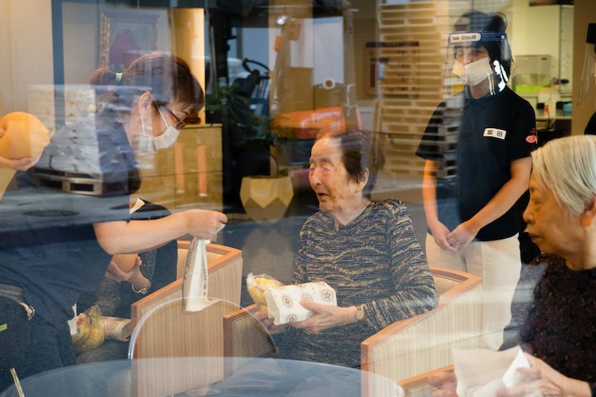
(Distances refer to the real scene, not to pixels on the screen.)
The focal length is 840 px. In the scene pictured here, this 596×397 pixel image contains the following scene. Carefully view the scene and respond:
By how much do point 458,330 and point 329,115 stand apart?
5.87 meters

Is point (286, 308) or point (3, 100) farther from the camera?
point (3, 100)

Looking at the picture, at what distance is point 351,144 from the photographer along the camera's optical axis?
2699 millimetres

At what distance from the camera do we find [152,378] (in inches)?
84.4

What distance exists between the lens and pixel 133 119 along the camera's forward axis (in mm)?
2365

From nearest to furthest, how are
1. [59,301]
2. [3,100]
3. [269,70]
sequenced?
1. [59,301]
2. [3,100]
3. [269,70]

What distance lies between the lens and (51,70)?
6097mm

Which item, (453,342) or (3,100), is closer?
(453,342)

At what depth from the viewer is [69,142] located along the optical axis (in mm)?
2696

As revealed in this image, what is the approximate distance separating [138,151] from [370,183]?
2.29ft

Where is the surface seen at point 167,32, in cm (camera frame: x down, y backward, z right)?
(-138, -689, -108)

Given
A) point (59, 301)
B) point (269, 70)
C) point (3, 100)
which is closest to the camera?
point (59, 301)

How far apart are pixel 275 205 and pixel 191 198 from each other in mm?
691

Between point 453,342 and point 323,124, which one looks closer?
point 453,342

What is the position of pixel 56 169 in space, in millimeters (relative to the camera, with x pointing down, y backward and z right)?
(-90, -2578, -749)

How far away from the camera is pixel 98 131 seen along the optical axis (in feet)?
8.30

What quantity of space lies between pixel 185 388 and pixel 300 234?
2.56ft

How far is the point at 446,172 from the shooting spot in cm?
368

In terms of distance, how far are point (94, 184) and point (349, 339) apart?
36.2 inches

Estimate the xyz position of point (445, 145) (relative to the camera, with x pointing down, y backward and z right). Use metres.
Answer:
(-0.25, -3.92, 0.69)

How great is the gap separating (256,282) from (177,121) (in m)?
0.56

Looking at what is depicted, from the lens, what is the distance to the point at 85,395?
1.96 m

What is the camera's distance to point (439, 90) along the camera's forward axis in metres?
8.23
